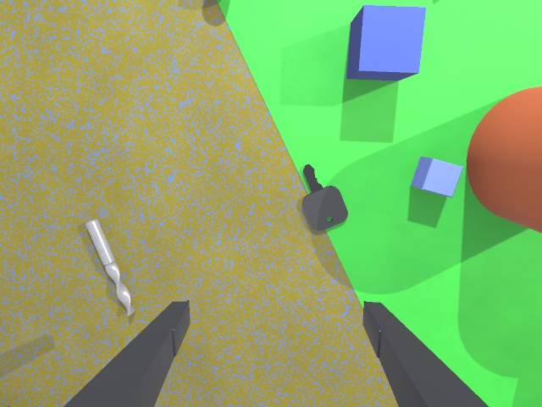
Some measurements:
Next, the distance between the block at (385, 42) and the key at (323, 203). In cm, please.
About 10.5 cm.

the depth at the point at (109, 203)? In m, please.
About 0.256 m.

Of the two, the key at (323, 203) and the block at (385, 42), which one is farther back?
The key.

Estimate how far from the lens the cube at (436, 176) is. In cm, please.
About 23.1 cm.

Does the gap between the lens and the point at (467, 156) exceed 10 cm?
Yes.

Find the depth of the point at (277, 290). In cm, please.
About 26.9 cm.

